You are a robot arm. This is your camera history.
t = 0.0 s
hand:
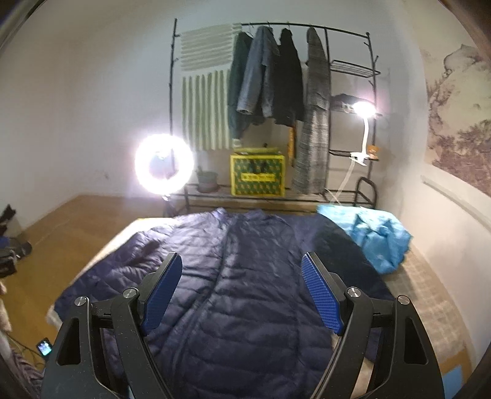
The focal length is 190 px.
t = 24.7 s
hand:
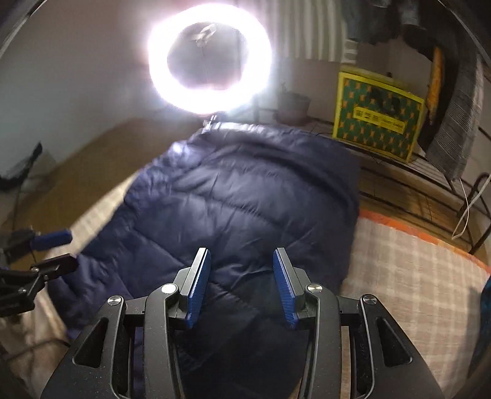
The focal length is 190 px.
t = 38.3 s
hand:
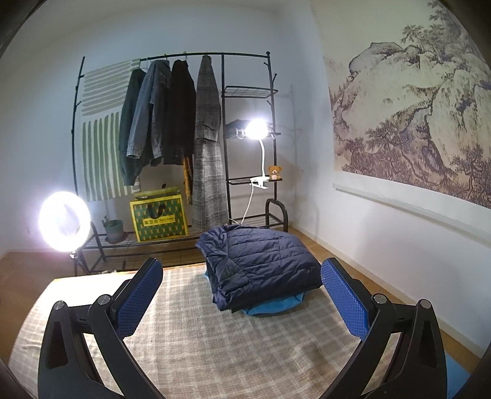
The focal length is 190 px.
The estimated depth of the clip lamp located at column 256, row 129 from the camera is 91.6 cm.
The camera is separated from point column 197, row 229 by 101.4 cm.
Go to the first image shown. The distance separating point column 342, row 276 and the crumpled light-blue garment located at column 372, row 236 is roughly 15.5 cm.
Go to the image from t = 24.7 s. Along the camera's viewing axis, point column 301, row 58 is 53.8 cm out.
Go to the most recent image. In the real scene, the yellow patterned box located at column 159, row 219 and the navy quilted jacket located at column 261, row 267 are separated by 81.5 cm, point to point.
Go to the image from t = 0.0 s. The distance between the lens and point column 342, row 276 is 38.9 cm.
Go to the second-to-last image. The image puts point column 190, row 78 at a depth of 33.3 cm.
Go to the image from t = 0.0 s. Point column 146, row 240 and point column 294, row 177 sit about 81.5 cm from each other.
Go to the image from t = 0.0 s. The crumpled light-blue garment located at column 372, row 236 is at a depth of 43.4 cm.
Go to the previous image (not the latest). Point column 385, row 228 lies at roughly 22.9 cm from the camera.
